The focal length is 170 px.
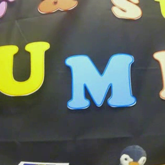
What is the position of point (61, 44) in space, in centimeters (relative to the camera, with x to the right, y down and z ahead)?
(-10.8, -22.7, 87.3)

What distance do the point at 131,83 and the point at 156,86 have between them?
134mm

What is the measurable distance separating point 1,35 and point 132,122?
88.7 centimetres

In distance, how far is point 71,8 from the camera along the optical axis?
89.0 centimetres

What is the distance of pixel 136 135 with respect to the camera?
803 mm

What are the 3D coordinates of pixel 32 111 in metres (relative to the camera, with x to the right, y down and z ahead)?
(-0.252, 0.159, 0.841)

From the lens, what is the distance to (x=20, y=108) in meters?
0.84

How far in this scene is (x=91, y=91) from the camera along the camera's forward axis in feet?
2.78

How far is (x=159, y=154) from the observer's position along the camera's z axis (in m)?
0.76

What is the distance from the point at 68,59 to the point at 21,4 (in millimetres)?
510

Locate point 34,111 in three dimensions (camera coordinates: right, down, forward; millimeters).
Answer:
(-244, 162, 840)

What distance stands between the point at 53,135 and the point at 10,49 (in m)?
0.57

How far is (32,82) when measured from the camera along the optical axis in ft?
2.80

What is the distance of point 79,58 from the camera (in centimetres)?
86.2

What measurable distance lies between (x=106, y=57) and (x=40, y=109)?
1.462 feet

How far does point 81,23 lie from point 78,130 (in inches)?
25.36

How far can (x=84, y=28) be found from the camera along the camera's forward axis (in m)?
0.88

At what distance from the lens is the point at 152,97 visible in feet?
2.70
